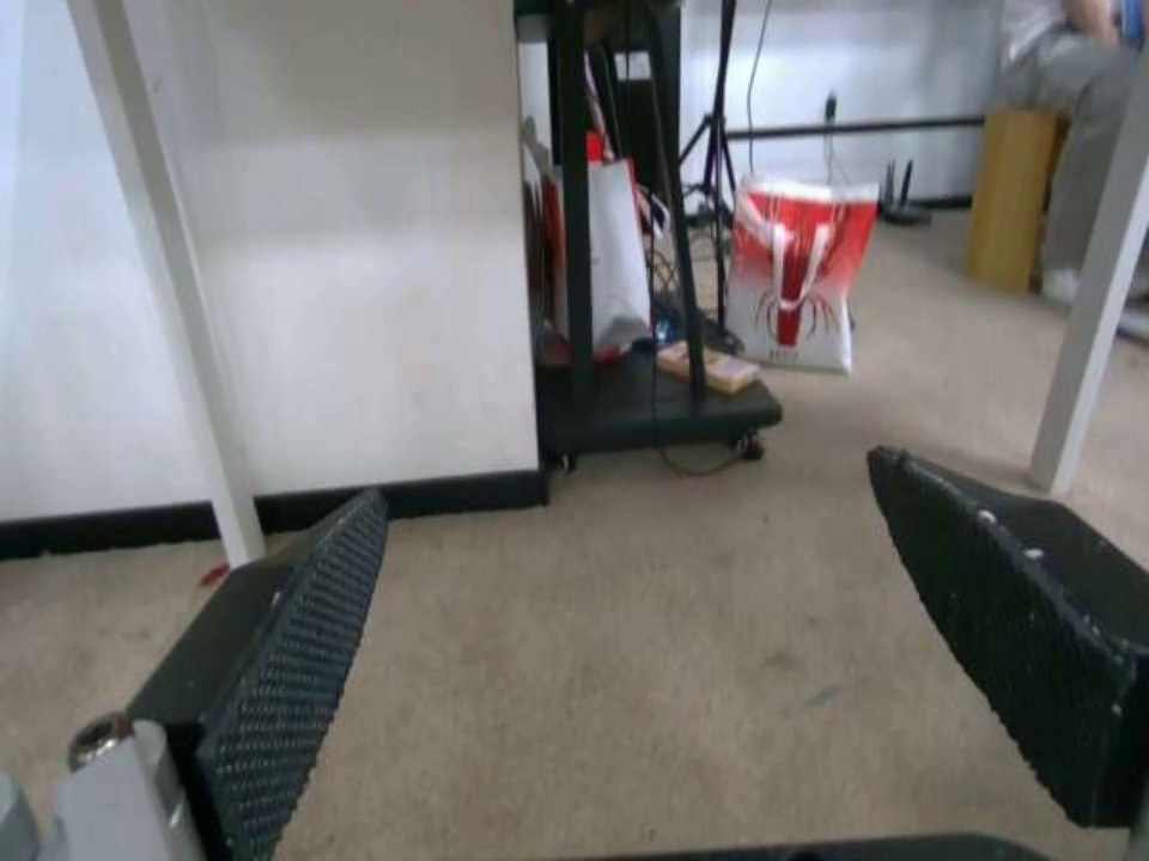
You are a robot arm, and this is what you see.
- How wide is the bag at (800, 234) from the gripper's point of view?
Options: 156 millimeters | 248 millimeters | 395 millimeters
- 248 millimeters
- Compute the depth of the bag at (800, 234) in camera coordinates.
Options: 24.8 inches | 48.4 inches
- 48.4 inches
